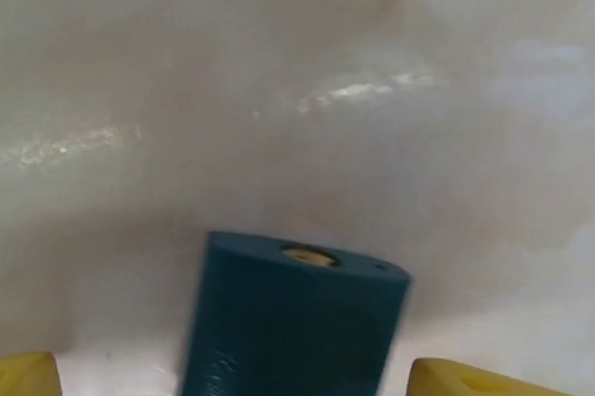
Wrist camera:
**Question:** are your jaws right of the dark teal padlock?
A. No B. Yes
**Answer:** A

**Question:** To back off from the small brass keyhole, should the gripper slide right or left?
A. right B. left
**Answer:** B

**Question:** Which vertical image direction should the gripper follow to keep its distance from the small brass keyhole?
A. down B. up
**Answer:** A

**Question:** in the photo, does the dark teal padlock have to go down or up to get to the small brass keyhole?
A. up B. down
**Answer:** A

